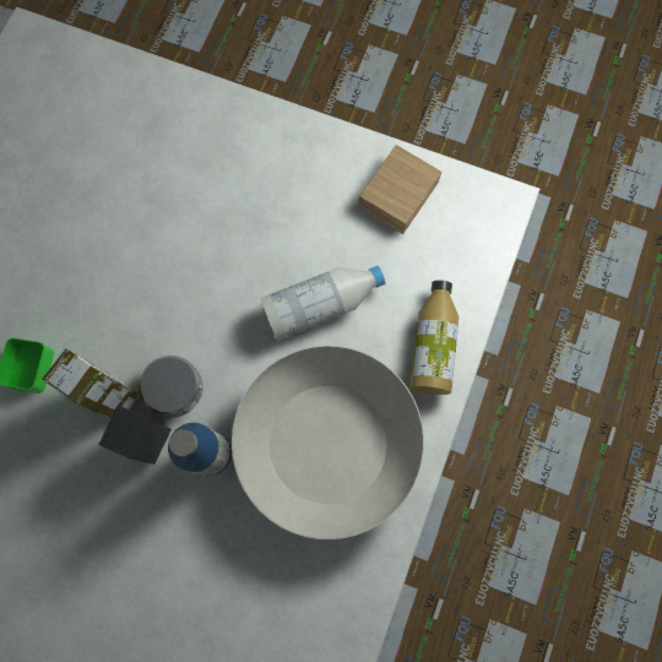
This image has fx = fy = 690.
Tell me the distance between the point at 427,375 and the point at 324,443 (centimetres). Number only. 17.3
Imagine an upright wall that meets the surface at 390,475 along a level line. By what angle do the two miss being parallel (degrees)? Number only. 45
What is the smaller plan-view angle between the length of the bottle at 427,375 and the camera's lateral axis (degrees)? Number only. 82
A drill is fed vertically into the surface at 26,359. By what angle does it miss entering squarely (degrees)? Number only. 0
